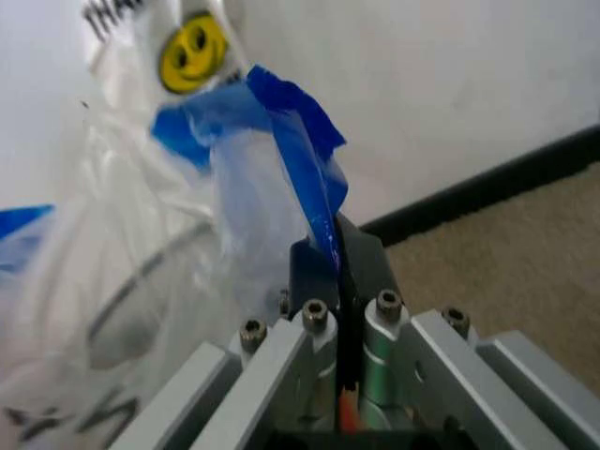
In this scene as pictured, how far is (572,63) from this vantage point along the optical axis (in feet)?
1.31

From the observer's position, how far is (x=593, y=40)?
0.39 meters

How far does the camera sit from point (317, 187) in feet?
0.40

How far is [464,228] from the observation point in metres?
0.49

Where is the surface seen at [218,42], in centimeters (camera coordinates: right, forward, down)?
(-10.3, 40.4, -18.3)

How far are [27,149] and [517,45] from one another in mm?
761

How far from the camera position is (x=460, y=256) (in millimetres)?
468

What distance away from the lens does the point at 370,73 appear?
1.386ft

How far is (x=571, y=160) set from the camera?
1.475 feet

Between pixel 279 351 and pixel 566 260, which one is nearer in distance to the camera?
pixel 279 351

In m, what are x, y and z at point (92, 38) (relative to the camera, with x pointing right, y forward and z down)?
(-0.268, 0.398, -0.184)

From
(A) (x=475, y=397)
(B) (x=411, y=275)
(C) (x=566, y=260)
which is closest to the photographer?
(A) (x=475, y=397)

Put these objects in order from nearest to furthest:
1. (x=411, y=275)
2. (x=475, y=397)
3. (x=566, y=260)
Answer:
(x=475, y=397) → (x=566, y=260) → (x=411, y=275)

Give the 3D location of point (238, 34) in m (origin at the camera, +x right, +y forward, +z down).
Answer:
(-0.078, 0.411, -0.194)

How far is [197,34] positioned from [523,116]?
0.47 m

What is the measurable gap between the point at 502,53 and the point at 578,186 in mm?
196

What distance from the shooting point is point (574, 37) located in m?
0.39

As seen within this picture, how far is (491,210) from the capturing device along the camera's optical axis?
488 millimetres

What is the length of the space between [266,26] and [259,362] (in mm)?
404

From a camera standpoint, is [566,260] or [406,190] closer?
[566,260]

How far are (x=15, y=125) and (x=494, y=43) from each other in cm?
73.0

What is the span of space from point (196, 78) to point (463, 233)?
0.44m

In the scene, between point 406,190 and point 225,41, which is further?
point 406,190
